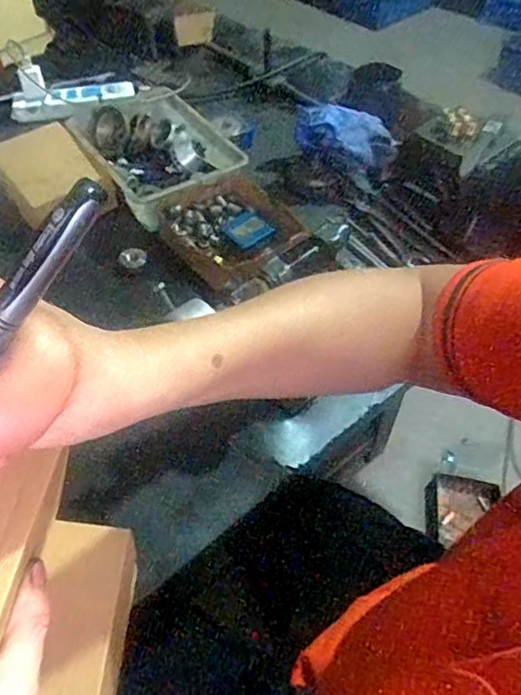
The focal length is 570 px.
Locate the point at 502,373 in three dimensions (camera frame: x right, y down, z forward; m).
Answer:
(0.126, 0.013, 0.315)

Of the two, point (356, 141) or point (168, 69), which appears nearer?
point (356, 141)

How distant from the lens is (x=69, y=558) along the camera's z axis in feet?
1.22

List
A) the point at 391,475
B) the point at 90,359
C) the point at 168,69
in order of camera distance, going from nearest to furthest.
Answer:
1. the point at 90,359
2. the point at 168,69
3. the point at 391,475

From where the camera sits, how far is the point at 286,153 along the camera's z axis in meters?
0.88

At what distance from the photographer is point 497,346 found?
0.31 meters

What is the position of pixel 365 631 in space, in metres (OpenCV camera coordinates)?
(0.070, 0.193, 0.399)

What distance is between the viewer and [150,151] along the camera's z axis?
0.86 meters

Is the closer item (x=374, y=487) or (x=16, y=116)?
(x=16, y=116)

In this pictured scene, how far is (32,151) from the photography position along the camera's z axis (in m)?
0.78

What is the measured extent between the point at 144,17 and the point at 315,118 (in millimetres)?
409

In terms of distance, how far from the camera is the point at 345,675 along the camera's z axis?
405mm

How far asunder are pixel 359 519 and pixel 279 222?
1.245 ft

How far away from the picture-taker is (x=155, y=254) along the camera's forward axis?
2.436 feet

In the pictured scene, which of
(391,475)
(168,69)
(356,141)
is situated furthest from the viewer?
(391,475)

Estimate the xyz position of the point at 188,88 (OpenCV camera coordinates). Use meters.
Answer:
(-0.138, -0.490, 1.071)

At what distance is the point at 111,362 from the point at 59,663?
0.741 feet

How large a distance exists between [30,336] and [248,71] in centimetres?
103.2

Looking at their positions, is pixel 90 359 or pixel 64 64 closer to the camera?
pixel 90 359

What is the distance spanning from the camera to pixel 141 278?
2.426 ft

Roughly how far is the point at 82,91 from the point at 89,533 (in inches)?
33.80

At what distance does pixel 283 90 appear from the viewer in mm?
1021
